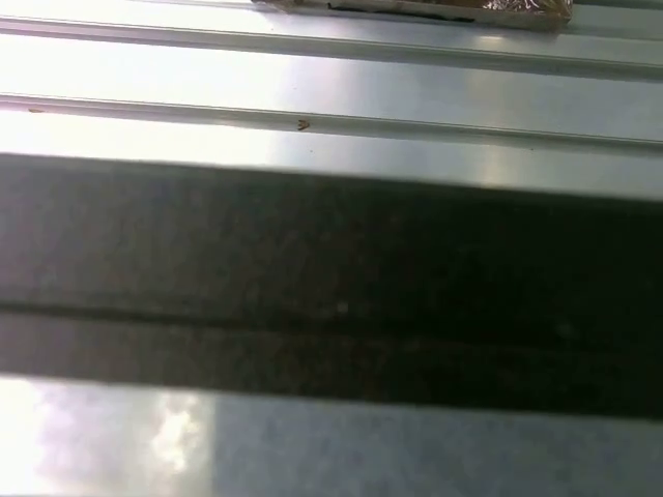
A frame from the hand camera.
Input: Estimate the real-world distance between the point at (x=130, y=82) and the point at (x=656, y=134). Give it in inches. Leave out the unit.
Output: 10.4
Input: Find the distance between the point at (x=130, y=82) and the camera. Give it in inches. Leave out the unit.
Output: 7.9
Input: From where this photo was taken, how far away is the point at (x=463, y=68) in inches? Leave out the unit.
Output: 8.1
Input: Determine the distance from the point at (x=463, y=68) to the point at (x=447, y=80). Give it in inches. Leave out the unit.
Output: 0.4
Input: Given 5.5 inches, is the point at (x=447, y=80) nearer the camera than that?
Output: no
